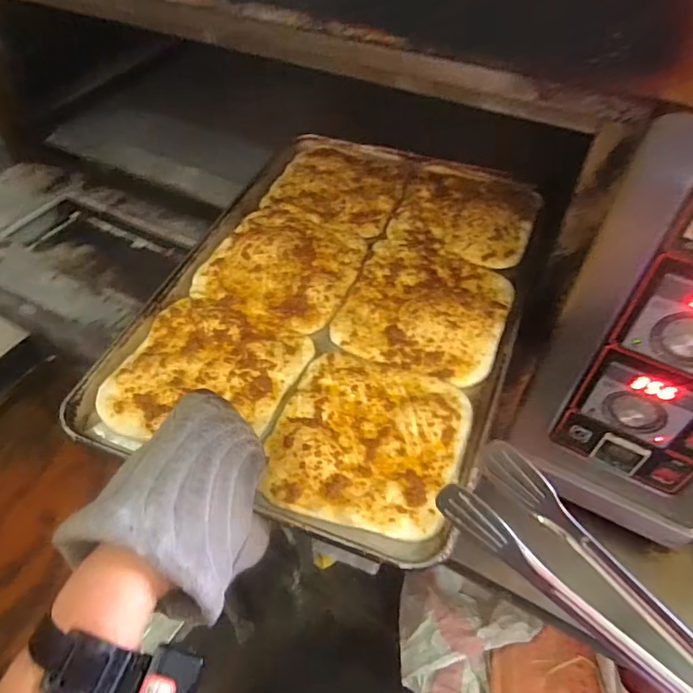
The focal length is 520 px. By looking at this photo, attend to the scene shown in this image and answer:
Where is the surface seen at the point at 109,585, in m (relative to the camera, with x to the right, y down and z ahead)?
(-0.146, 0.147, 0.302)

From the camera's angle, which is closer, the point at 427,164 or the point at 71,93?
the point at 427,164

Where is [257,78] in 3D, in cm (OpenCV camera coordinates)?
(-14.2, -41.6, 86.3)

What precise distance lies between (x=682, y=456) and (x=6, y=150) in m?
1.107

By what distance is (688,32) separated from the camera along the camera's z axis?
34.4 centimetres

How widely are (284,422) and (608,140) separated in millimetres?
381

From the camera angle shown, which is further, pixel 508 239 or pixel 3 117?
pixel 3 117

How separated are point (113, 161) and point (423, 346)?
0.655 meters

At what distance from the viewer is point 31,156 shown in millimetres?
936

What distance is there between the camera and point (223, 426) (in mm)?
417

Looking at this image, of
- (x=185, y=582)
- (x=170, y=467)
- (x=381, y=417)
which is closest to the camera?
(x=185, y=582)

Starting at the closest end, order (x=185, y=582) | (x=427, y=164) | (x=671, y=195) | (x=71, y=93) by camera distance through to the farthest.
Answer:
(x=185, y=582) → (x=671, y=195) → (x=427, y=164) → (x=71, y=93)

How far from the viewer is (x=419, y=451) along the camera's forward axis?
0.502 metres

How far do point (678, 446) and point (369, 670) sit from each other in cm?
94.0

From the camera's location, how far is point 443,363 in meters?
0.572

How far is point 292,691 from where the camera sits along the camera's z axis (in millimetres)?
1171

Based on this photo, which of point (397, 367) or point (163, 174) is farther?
point (163, 174)

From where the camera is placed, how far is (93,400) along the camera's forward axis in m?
0.546

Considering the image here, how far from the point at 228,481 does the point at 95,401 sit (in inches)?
10.05

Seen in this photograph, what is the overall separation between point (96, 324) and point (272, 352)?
0.234 meters

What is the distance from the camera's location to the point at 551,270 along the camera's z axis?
1.923 feet

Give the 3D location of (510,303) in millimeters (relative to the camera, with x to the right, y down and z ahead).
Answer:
(189, -47, 627)

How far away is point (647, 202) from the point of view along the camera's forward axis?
440 millimetres
